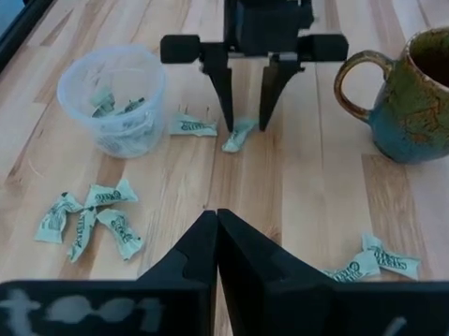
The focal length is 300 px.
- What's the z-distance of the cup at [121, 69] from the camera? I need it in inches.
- Somewhere near 13.3 in.
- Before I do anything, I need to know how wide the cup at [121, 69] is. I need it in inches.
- 3.8 in wide.
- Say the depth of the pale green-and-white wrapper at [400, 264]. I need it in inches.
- Estimated at 10.5 in.
